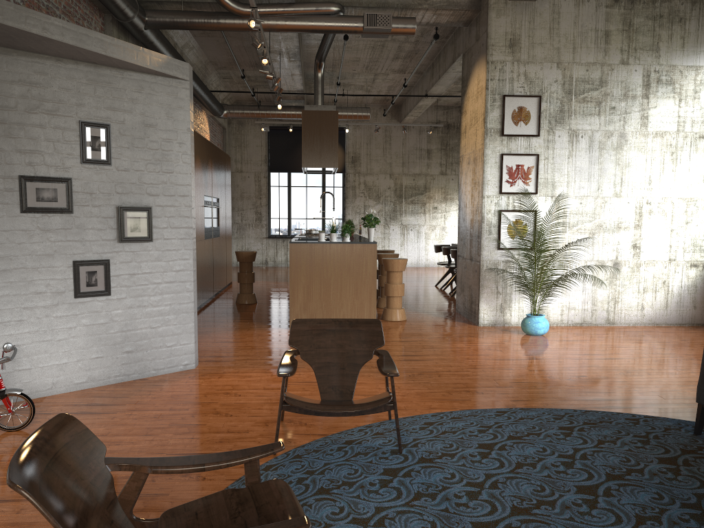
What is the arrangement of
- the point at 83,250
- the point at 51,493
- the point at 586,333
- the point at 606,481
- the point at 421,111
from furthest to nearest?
1. the point at 421,111
2. the point at 586,333
3. the point at 83,250
4. the point at 606,481
5. the point at 51,493

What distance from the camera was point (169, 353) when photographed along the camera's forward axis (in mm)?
6215

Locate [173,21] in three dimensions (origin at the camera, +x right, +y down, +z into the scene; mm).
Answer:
(-2496, -3665, 8525)

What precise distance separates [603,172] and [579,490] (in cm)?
654

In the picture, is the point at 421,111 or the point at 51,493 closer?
the point at 51,493

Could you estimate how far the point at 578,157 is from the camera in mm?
8944

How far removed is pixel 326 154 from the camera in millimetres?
11126

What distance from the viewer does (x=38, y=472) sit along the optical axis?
6.78 feet

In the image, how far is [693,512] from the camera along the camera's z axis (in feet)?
11.0

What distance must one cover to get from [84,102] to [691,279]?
8594 millimetres

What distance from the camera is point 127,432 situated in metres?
4.52

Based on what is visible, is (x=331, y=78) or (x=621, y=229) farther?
(x=331, y=78)

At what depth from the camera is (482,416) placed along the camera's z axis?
195 inches

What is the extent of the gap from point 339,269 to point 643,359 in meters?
4.05

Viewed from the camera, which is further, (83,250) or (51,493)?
(83,250)

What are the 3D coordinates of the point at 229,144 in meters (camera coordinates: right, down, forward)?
(-3.90, -4.46, 19.48)

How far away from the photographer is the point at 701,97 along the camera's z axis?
8.95 meters

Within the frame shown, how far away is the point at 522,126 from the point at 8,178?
263 inches

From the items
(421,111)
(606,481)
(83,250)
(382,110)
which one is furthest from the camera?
(382,110)

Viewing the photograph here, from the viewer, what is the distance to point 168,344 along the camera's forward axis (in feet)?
20.3

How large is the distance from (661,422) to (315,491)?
2.95 meters

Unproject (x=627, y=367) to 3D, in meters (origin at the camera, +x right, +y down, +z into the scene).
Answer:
(3.00, 0.91, 6.64)

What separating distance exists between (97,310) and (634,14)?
27.1 ft
